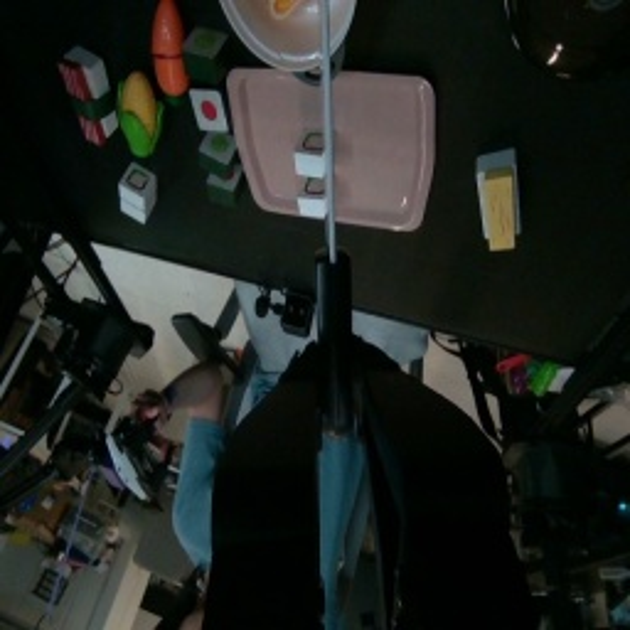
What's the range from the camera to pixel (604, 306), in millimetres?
468 millimetres
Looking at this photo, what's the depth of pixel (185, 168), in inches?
20.5 inches
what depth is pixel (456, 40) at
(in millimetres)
335 millimetres
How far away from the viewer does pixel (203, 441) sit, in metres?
0.997 metres
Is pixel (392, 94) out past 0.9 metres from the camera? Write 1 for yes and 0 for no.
0
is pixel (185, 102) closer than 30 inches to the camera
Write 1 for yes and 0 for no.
1
